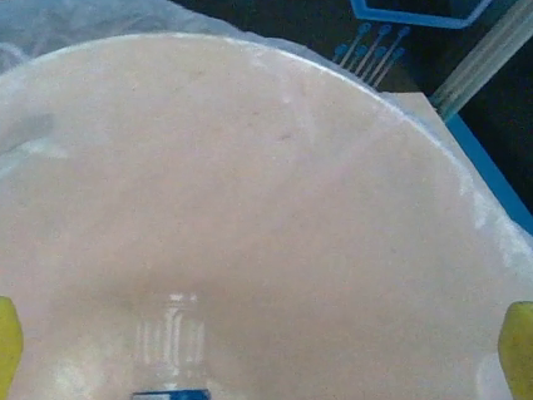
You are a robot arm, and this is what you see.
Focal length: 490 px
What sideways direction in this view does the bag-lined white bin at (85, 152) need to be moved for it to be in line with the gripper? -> right
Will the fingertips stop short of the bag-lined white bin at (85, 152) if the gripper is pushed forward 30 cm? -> no
